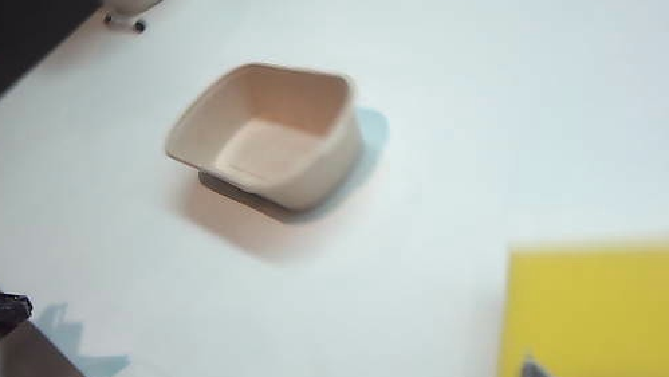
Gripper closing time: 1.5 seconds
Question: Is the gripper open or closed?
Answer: It looks open.

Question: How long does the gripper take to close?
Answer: The gripper takes 1.5 seconds to close.

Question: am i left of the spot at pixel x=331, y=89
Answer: yes

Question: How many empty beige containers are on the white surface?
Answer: Just one.

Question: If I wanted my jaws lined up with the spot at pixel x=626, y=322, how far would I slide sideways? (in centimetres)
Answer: right 13.1 cm

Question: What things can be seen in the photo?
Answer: There is an empty beige tub, a flat yellow item, part of a pale object at the top edge, and dark gripper parts on a white surface.

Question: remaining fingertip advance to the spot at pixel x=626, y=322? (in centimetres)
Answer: about 10.6 cm

